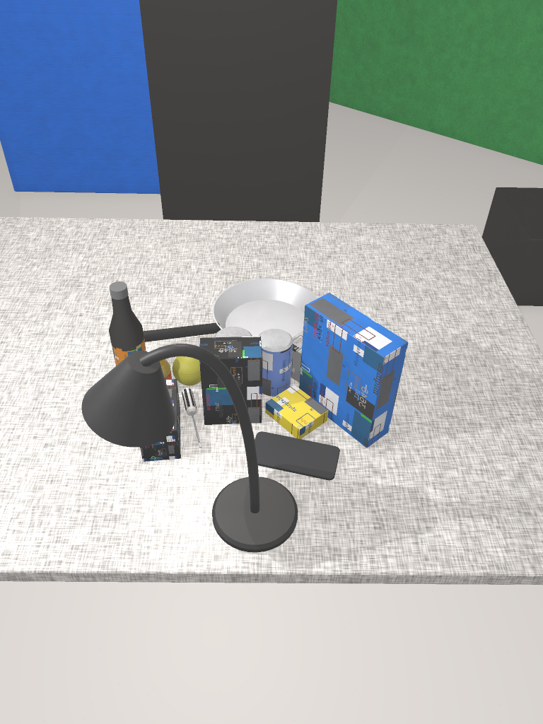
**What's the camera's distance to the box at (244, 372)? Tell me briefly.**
Roughly 102.4 centimetres from the viewpoint.

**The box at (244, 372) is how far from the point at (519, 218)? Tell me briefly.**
Looks like 180.5 centimetres.

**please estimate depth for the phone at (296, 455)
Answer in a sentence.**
I'd say 104.6 centimetres.

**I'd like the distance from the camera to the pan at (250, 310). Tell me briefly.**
136.5 centimetres from the camera.

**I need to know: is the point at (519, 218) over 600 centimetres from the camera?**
Nope

